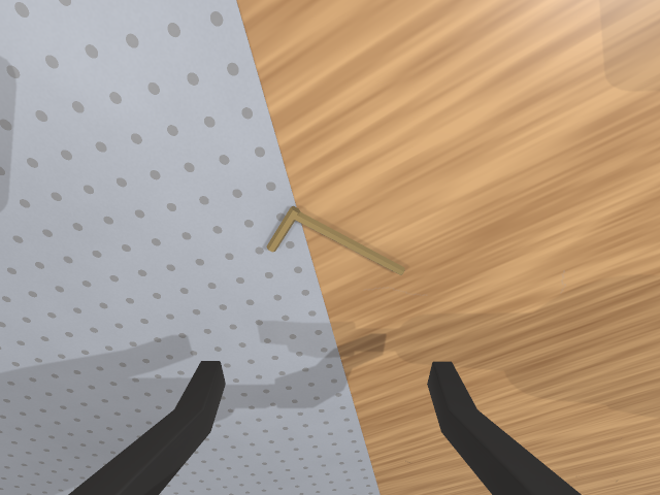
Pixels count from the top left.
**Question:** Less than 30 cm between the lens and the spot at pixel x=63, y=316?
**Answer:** Yes

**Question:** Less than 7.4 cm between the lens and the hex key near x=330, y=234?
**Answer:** No

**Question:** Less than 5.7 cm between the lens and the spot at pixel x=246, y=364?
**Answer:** No

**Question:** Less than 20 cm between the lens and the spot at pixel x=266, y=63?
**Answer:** Yes

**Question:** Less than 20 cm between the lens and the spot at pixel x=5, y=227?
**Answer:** Yes

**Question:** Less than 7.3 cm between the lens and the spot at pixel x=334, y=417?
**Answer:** No

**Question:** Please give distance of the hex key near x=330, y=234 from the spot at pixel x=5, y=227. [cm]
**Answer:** 9.6

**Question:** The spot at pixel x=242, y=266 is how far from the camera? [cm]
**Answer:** 10.9

